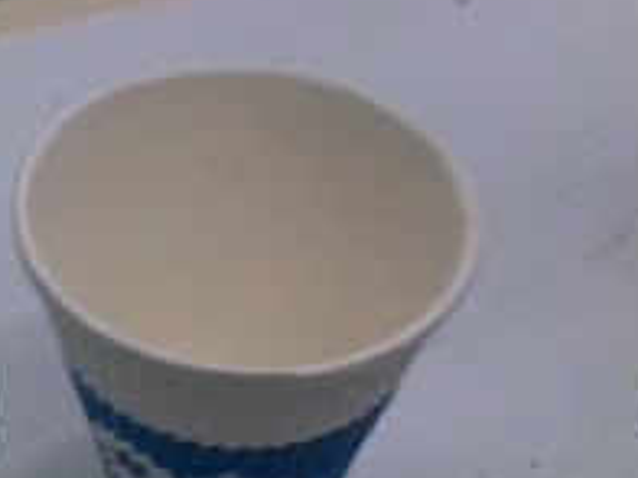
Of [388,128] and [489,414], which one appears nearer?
[388,128]

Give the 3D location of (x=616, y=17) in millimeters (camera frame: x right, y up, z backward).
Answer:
(167, 124, -423)

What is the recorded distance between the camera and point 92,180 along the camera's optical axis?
0.436 ft

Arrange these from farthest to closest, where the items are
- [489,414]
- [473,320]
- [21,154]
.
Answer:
[21,154]
[473,320]
[489,414]

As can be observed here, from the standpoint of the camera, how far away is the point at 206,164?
148 mm

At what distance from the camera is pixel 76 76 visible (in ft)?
1.022

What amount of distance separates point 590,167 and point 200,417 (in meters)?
0.250

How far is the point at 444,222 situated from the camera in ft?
0.426

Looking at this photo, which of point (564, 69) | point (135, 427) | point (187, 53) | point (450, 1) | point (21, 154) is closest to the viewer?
point (135, 427)

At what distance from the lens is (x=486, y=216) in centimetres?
27.6

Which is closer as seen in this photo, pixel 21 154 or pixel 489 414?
pixel 489 414

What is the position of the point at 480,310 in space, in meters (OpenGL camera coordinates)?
(0.053, -0.024, -0.238)

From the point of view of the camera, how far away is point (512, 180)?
11.59 inches

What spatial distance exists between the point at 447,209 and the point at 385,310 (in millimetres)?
24

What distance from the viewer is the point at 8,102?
0.959 feet

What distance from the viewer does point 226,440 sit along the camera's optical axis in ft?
0.350

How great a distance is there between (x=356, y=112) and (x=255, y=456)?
0.226ft

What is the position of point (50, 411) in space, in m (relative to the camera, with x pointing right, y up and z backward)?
(-0.074, -0.048, -0.187)

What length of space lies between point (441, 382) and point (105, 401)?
0.126 metres

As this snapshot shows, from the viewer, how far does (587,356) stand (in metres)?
0.230

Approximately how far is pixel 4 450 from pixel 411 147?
129mm

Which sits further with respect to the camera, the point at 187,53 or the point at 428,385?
the point at 187,53

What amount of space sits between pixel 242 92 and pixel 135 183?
28 mm
